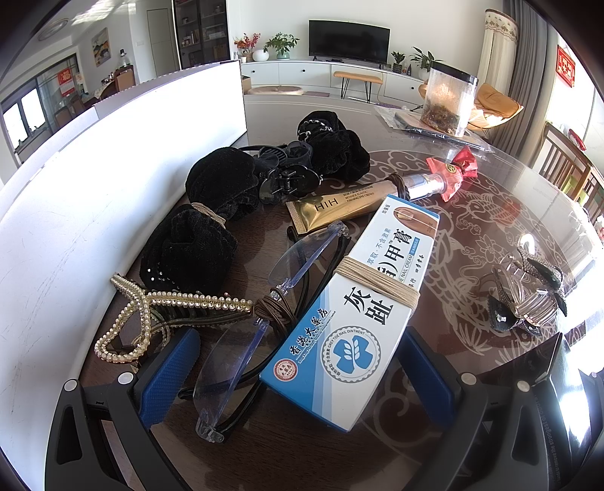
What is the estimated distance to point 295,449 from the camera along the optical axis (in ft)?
0.26

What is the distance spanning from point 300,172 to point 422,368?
135mm

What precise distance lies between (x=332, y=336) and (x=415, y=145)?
27.8 cm

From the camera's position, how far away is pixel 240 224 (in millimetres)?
157

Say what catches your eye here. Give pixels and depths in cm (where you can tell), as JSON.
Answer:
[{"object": "white board", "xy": [113, 159], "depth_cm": 9.6}, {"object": "gold tube", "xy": [340, 206], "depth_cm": 15.1}, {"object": "glasses", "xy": [242, 340]}, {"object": "ointment box", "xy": [355, 314], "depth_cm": 9.2}]

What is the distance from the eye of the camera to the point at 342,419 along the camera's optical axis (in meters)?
0.07

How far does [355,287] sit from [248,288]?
0.06 meters

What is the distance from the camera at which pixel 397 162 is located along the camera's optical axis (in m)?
0.21

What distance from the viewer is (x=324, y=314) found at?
9.3cm

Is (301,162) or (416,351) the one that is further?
(301,162)

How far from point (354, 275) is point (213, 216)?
77 millimetres

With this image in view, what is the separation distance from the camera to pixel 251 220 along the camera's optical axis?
0.16 m

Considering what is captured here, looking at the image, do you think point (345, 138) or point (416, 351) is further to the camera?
point (345, 138)

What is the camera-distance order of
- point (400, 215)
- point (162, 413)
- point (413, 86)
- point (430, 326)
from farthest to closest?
point (413, 86), point (400, 215), point (430, 326), point (162, 413)

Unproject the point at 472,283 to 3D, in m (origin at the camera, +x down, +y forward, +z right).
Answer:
(0.015, 0.125, 0.120)

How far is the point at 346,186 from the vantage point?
0.18 m

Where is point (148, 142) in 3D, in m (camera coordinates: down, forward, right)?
(-0.079, 0.119, -0.099)

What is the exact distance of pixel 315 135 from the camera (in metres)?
0.16
